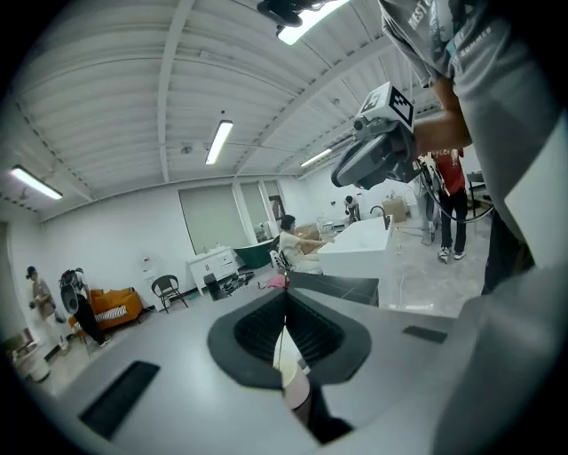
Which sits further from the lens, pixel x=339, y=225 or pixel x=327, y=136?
pixel x=339, y=225
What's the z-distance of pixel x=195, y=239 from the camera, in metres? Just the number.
2.95
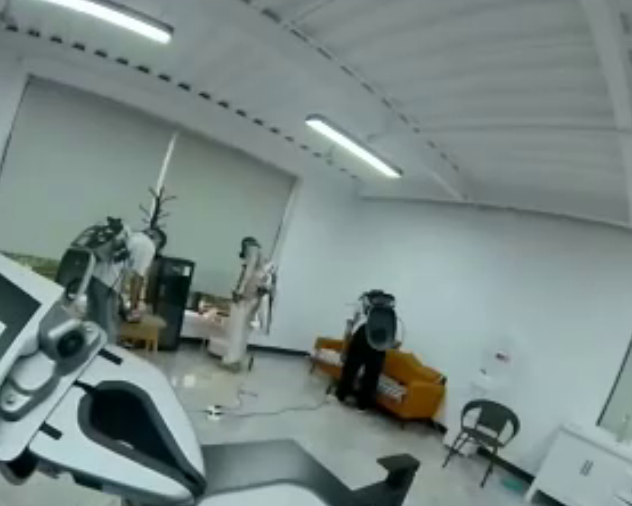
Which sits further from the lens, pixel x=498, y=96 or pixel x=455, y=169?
pixel x=455, y=169
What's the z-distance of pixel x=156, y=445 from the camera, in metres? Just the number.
0.20
